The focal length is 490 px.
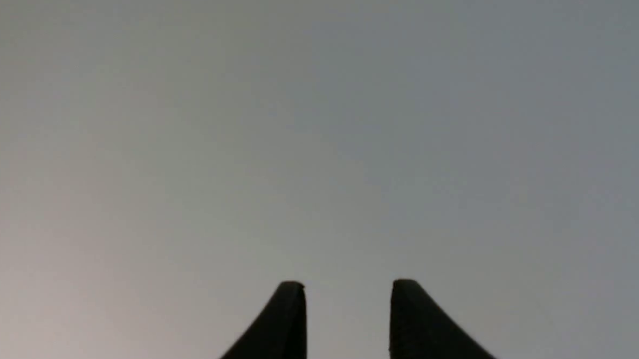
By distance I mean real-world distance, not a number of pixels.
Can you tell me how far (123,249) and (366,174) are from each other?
221 millimetres

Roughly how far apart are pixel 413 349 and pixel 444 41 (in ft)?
1.203

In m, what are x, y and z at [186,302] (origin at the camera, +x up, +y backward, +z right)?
(-0.108, -0.431, -0.117)

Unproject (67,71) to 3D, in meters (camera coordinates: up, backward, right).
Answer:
(0.091, -0.422, -0.212)

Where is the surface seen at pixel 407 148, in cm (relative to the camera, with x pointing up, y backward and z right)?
(2.7, -42.0, 7.6)

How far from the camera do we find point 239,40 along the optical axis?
0.417m

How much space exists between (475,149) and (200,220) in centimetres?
24.5

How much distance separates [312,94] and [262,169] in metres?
0.077

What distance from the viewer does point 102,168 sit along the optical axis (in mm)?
426

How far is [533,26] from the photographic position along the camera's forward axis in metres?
0.414

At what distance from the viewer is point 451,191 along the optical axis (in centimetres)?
42.1

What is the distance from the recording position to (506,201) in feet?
1.382

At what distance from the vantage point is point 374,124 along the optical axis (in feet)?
1.375

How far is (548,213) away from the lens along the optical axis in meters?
0.421

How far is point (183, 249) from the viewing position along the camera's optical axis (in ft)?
1.407

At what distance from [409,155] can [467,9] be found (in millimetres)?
131

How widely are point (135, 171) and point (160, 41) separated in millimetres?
112

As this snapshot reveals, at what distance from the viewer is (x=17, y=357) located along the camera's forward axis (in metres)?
0.437
